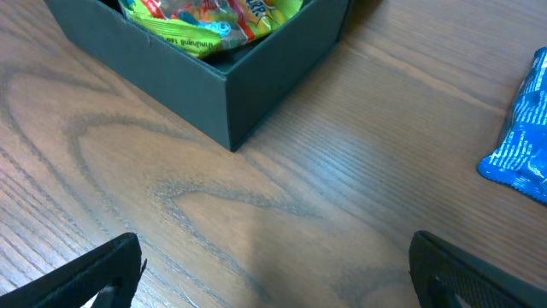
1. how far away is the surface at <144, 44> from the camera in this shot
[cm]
18.1 centimetres.
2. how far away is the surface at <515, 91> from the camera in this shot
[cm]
28.2 centimetres.
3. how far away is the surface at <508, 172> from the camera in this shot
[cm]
21.2 centimetres.
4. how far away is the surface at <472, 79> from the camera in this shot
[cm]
28.5 centimetres.
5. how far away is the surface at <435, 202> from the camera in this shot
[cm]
21.0 centimetres.
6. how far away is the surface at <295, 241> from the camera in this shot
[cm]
18.6 centimetres.
